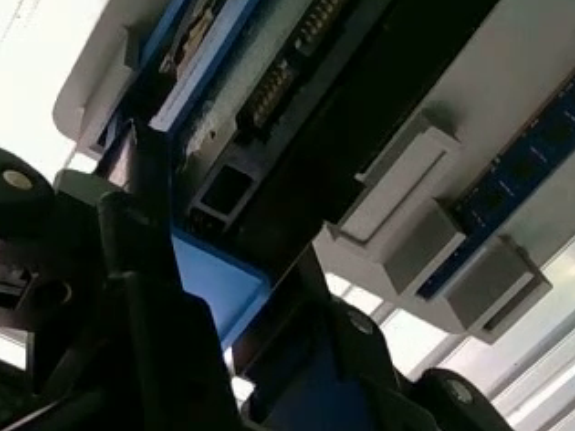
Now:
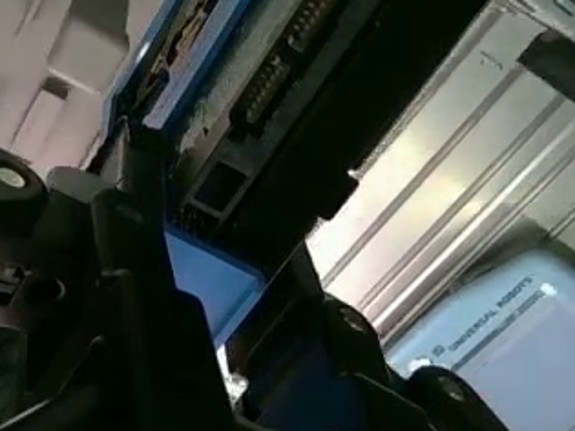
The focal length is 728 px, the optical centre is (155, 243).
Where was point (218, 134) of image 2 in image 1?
moved
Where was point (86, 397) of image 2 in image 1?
on the gripper
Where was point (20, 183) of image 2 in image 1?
on the gripper
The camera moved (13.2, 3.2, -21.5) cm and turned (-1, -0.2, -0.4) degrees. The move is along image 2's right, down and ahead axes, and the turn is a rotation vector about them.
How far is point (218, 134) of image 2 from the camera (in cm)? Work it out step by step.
In image 1: it moved, so can't triangulate
Estimated depth ≈ 12.7 cm
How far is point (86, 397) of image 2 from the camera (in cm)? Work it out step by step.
In image 1: it moves with the camera, so can't triangulate
Estimated depth ≈ 8.3 cm
